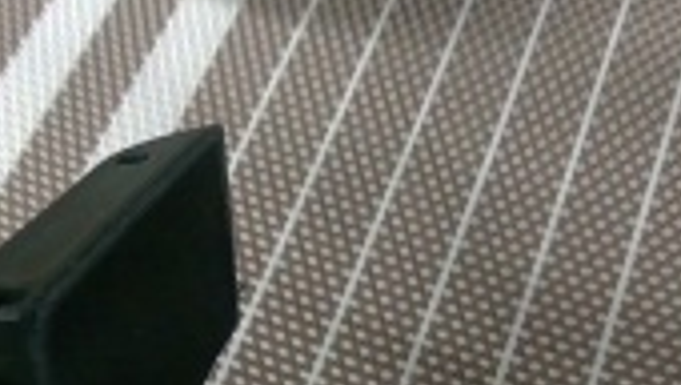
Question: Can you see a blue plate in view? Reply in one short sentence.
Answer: No, there is no blue plate in view.

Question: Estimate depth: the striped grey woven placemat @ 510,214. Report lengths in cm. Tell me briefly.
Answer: Depth: 13.2 centimetres.

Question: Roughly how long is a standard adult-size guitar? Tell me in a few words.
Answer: About one metre.

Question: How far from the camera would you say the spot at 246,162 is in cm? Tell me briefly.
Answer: The depth is 14.4 centimetres.

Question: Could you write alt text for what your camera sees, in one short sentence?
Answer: A black gripper part over a woven grey-brown surface with white stripes.

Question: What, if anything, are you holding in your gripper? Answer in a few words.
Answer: Nothing that can be seen.

